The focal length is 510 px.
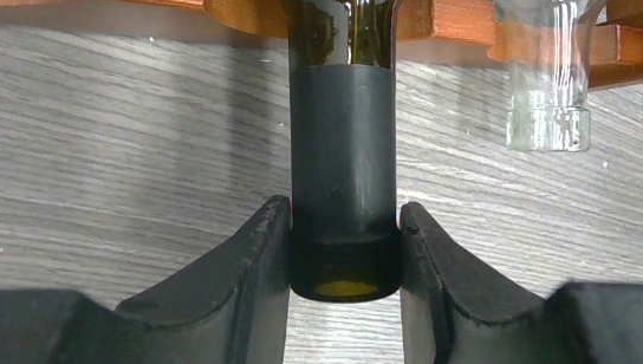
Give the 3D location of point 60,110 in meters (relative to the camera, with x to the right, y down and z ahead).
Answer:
(-0.072, -0.020, 0.144)

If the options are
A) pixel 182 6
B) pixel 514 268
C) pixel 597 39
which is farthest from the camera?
pixel 514 268

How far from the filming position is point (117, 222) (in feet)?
0.496

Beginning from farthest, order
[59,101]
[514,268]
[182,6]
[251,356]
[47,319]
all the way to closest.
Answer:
[514,268] → [59,101] → [182,6] → [251,356] → [47,319]

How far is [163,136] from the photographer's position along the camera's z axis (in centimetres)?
15.7

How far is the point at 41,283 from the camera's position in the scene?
0.468 ft

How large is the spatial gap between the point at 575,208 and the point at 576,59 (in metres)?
0.092

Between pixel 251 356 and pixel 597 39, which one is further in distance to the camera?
pixel 597 39

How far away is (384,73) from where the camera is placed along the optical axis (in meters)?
0.129

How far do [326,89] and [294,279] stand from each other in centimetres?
5.0

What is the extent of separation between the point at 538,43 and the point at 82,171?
155mm

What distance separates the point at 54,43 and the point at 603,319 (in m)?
0.152

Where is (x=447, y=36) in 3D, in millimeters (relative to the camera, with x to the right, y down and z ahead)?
(39, -45, 154)

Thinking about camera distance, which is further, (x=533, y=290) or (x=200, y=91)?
(x=533, y=290)

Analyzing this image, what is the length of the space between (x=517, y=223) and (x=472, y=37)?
0.333ft

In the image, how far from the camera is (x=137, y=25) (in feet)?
0.449

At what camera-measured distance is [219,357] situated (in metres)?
0.070

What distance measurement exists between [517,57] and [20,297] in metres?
0.180

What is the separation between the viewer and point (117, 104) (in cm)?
15.1

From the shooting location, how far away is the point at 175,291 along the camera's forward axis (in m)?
0.085

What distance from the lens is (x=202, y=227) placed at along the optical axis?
0.162 metres

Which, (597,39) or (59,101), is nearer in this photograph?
(59,101)

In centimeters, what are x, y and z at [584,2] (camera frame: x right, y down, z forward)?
(9.4, -6.4, 17.3)
